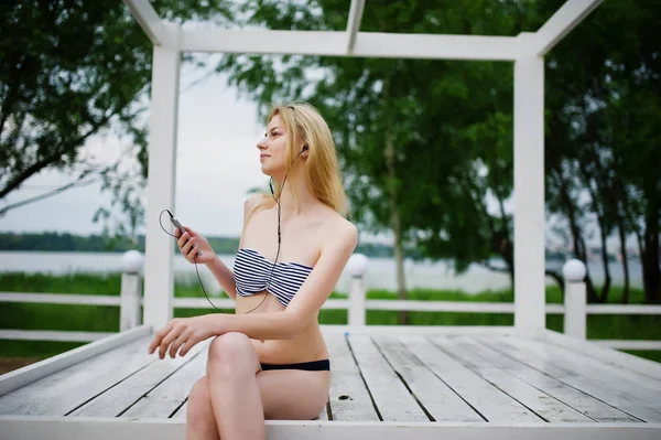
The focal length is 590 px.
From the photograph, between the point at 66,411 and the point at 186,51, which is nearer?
the point at 66,411

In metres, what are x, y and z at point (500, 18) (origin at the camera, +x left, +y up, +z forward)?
(-1.77, 2.09, 6.12)

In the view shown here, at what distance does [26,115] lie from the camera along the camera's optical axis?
13.9 ft

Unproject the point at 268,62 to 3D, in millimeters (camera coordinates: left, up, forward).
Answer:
(793, 2007, 7512)

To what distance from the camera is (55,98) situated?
473cm

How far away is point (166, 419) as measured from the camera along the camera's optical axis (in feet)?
6.15

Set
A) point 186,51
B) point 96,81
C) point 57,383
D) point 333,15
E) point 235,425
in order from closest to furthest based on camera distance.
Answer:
1. point 235,425
2. point 57,383
3. point 186,51
4. point 96,81
5. point 333,15

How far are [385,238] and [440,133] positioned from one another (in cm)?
163

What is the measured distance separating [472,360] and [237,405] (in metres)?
2.28

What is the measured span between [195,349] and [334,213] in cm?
207

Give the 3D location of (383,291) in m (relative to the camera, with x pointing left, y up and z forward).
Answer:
(-0.77, -1.03, 8.48)

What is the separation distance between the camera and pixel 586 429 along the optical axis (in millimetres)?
1887

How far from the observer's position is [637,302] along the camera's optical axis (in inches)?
241

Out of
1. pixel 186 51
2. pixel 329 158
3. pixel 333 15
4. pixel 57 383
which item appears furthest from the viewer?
pixel 333 15

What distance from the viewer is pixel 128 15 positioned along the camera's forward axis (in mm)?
5070

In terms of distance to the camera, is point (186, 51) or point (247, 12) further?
point (247, 12)

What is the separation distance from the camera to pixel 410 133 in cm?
791

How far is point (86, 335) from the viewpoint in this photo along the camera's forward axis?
5.34 metres

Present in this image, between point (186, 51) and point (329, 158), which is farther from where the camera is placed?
point (186, 51)

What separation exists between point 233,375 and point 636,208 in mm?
5547

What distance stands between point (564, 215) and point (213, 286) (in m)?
4.36

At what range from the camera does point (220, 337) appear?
160cm

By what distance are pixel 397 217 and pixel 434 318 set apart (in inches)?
68.4
